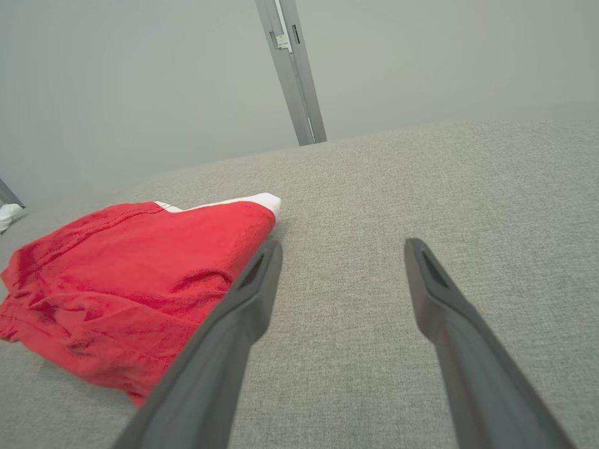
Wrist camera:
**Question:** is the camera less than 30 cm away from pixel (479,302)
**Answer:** Yes.

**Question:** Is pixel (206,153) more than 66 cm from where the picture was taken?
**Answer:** Yes.

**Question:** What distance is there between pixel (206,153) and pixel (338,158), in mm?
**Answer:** 553 mm.

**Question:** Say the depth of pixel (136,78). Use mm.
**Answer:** 747 mm.

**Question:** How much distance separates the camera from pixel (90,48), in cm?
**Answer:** 72.2 cm.

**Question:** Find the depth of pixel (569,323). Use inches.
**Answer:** 6.0 in.

